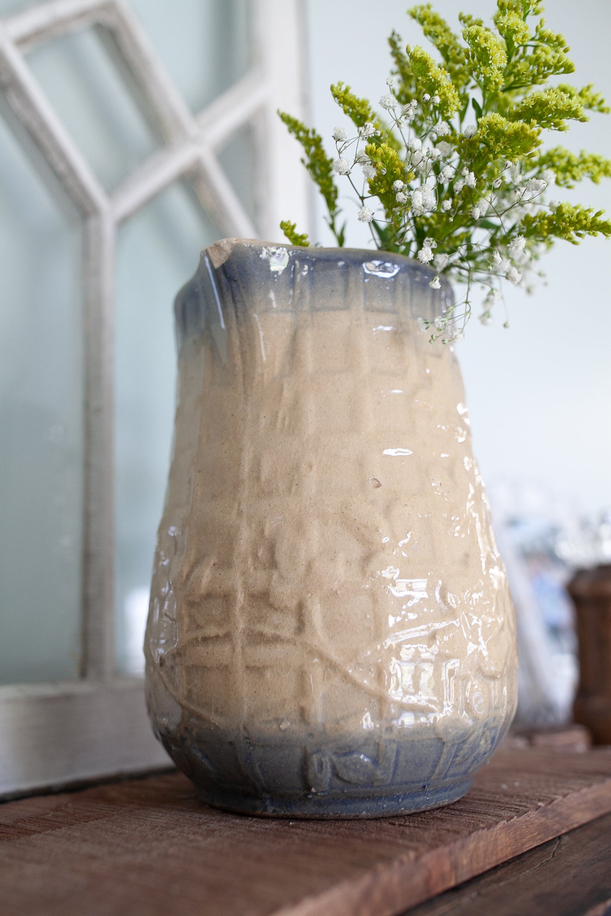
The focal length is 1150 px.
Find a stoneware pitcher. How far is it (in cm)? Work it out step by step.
Position in the image: (324, 546)
Edge pixels: (301, 248), (343, 816)
Size in pixels = sqrt((343 - 301)^2 + (816 - 248)^2) = 570 px
Real size: about 21.5 cm
Distance from the camera = focal length * real size / size in pixels = 1150 * 21.5 / 570 = 43.4 cm
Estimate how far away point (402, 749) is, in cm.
41.2
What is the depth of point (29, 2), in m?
0.56
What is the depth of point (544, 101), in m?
0.45
